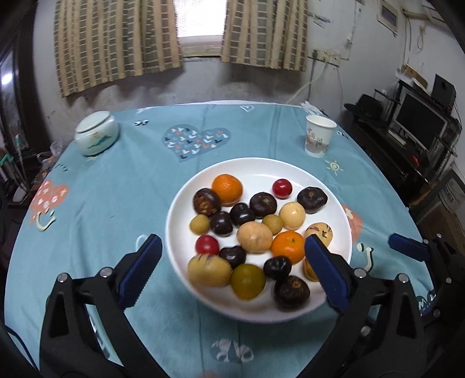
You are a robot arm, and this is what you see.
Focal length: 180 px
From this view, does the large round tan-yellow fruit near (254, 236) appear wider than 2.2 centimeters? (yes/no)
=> yes
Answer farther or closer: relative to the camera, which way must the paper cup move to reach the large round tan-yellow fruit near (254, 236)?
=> closer
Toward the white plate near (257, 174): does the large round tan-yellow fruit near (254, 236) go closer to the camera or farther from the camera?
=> farther
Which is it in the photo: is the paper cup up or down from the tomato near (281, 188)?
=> up
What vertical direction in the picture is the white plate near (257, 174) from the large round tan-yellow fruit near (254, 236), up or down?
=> up
